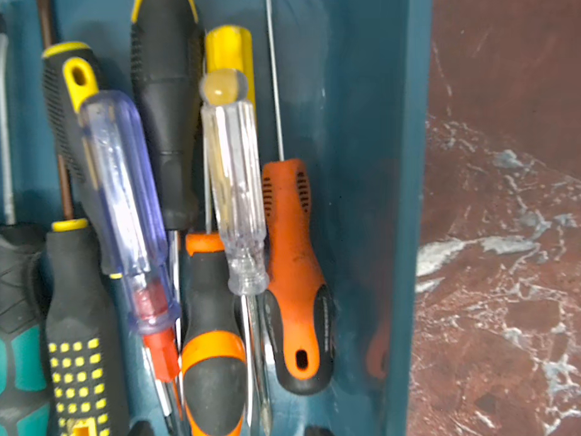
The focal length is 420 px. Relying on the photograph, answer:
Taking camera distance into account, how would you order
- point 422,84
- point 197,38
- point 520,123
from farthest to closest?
point 520,123
point 197,38
point 422,84

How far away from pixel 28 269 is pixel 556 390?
224 mm

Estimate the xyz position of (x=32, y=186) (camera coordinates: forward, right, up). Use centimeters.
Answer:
(16.3, -10.8, 1.2)

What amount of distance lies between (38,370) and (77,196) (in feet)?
0.216

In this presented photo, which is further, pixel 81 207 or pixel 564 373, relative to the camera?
pixel 564 373

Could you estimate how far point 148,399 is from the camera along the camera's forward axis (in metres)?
0.180

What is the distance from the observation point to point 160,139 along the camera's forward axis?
0.147m

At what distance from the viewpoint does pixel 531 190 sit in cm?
18.7

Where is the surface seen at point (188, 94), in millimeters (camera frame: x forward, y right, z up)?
(148, -37, 41)

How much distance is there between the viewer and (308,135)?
0.173 m

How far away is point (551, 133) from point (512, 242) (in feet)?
0.140

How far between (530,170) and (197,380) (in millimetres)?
153

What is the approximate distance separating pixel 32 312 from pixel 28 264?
0.018 metres

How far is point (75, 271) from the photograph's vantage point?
6.17 inches

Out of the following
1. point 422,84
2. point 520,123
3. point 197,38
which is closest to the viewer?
point 422,84

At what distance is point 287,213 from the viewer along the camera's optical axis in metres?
0.161

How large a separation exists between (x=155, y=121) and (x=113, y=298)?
0.242ft

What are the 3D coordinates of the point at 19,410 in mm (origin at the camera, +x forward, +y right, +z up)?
(152, -105, -69)

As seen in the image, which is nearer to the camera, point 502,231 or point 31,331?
point 31,331

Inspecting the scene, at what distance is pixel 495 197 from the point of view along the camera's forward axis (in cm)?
18.6

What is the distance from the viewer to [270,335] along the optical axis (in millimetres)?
163

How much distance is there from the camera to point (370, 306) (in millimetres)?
138

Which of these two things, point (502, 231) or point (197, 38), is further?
point (502, 231)
